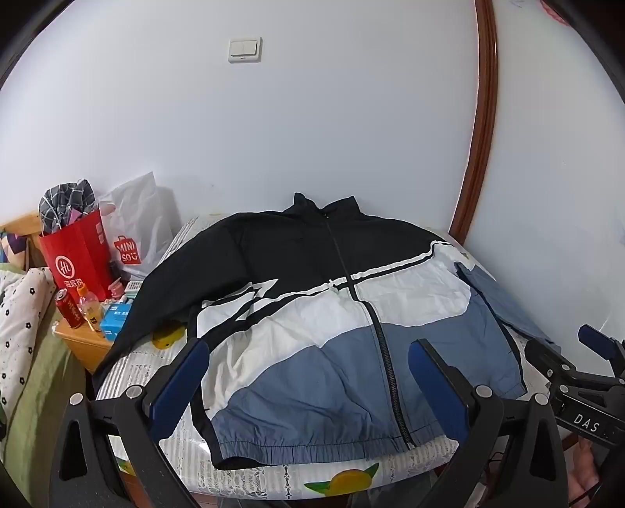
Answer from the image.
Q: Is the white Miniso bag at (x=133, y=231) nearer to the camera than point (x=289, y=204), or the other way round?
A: Between point (x=289, y=204) and the white Miniso bag at (x=133, y=231), the one more in the foreground is the white Miniso bag at (x=133, y=231).
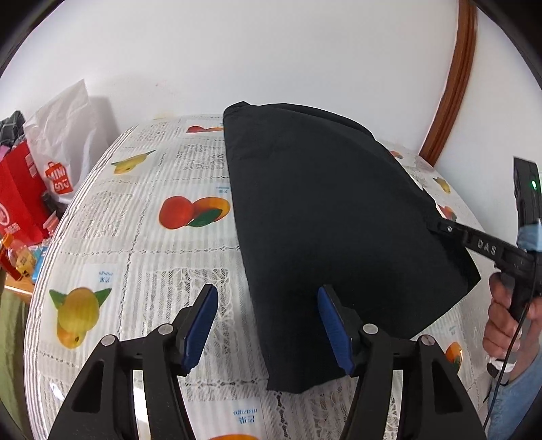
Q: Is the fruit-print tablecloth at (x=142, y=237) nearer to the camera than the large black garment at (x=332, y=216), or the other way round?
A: Between the large black garment at (x=332, y=216) and the fruit-print tablecloth at (x=142, y=237), the one more in the foreground is the large black garment.
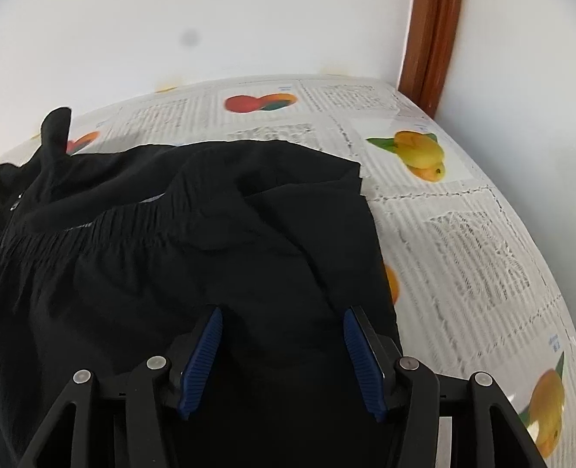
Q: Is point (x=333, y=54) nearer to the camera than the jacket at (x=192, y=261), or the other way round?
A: Between the jacket at (x=192, y=261) and point (x=333, y=54), the one more in the foreground is the jacket at (x=192, y=261).
